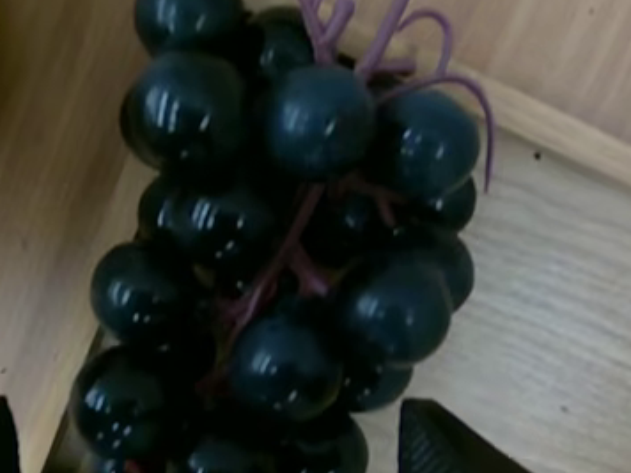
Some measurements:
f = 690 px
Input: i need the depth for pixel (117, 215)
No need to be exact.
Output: Approximately 17 cm
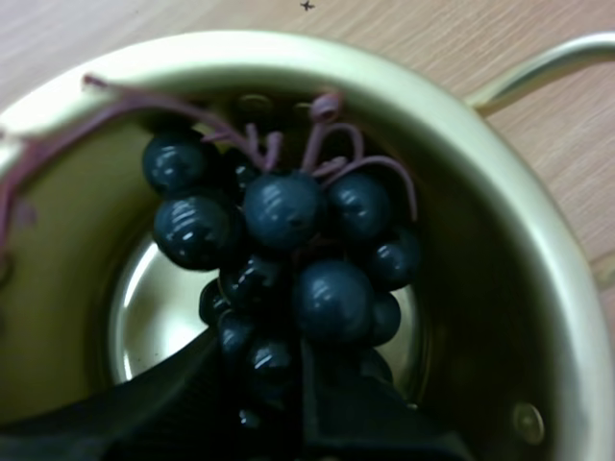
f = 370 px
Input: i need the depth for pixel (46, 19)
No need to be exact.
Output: Approximately 17 cm
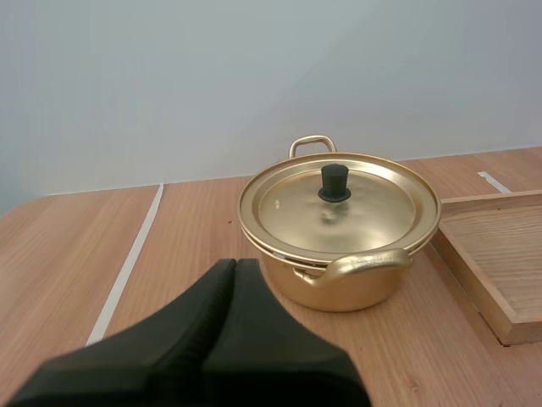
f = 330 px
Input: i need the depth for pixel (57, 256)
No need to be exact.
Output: Approximately 37 cm
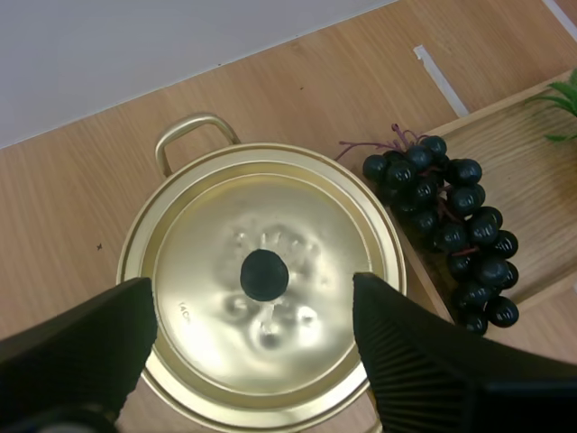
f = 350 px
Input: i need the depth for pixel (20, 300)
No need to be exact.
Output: Approximately 26 cm
